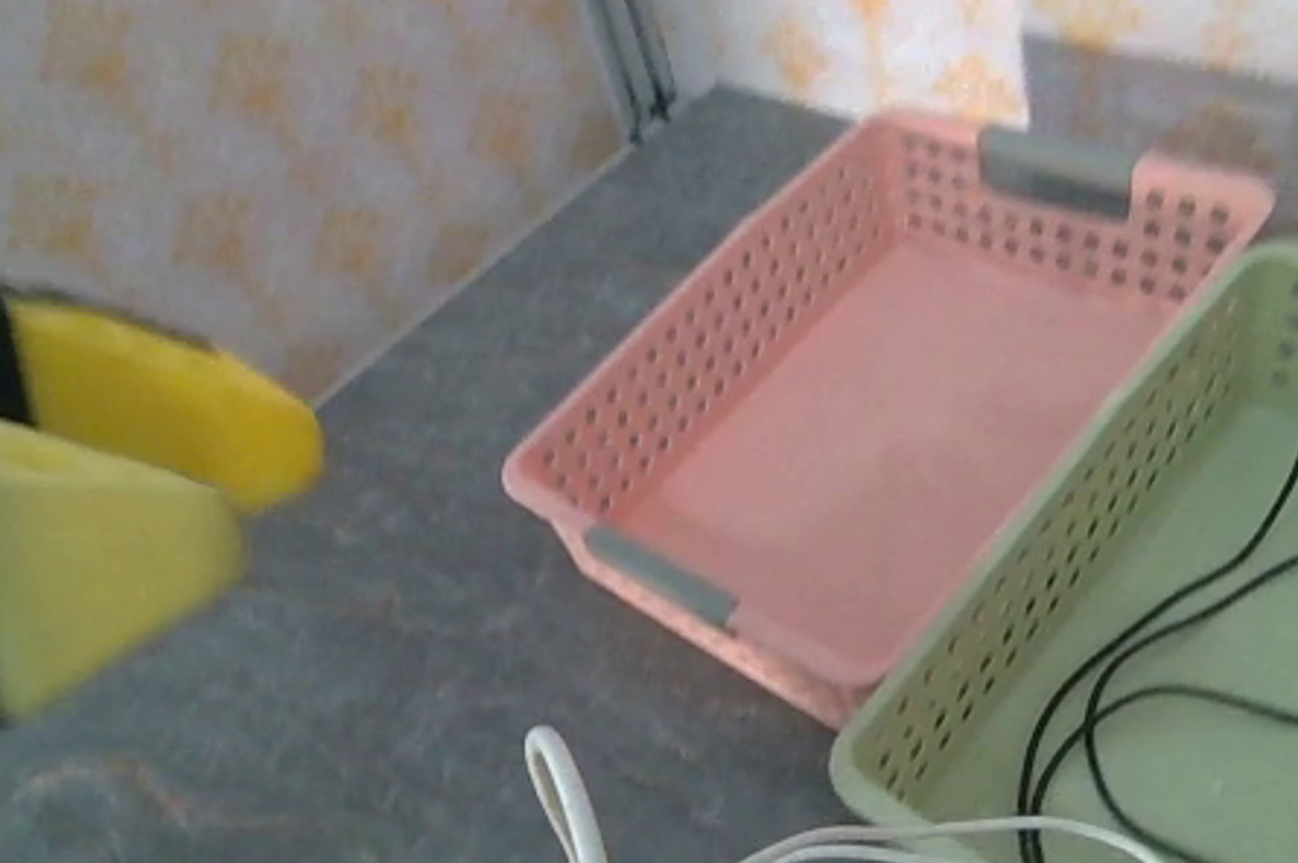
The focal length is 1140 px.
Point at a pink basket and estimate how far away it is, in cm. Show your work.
Pixel: (809, 441)
Edge pixels: (651, 617), (1075, 147)
Span in pixels = √((1075 − 651)² + (617 − 147)²) = 633 px
True span ≈ 29.4 cm
Depth = focal length × true span / span in pixels = 1140 × 29.4 / 633 = 52.9 cm
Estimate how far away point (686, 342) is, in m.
0.557
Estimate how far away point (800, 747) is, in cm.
47.6
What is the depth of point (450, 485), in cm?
63.7
